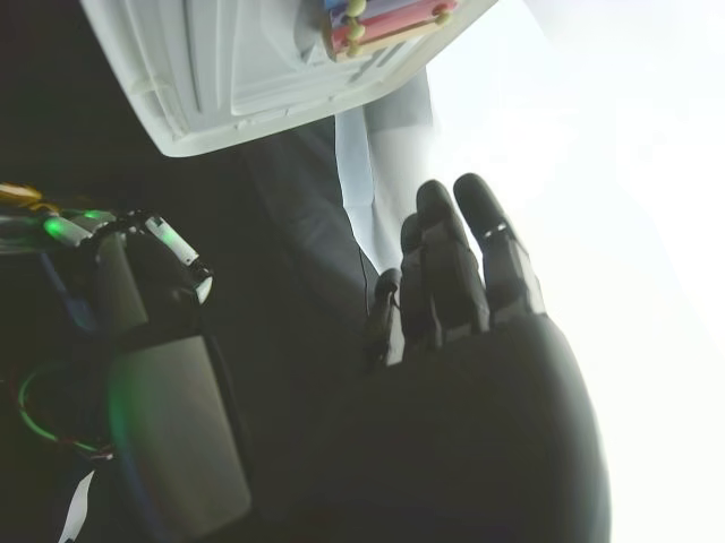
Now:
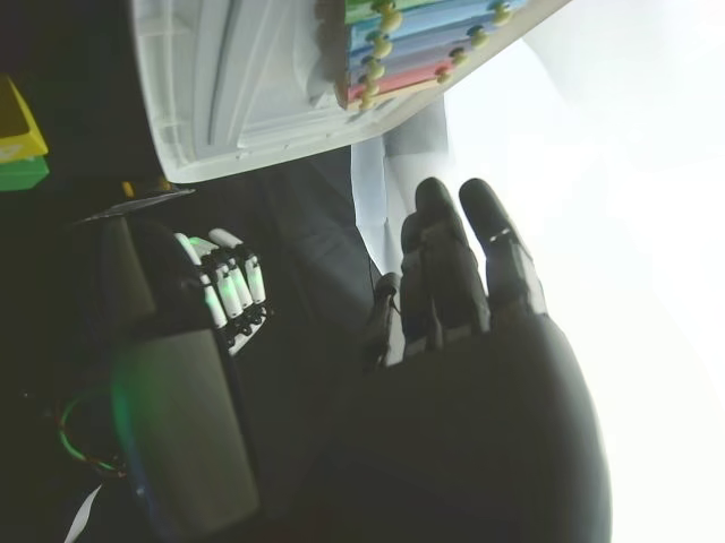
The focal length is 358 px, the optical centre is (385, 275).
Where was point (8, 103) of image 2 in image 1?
out of view
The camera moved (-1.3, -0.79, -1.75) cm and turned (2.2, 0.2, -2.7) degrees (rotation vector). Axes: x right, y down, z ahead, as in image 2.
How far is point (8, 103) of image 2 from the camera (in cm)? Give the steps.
Match in image 1: out of view, so can't triangulate
Depth ≈ 15.4 cm
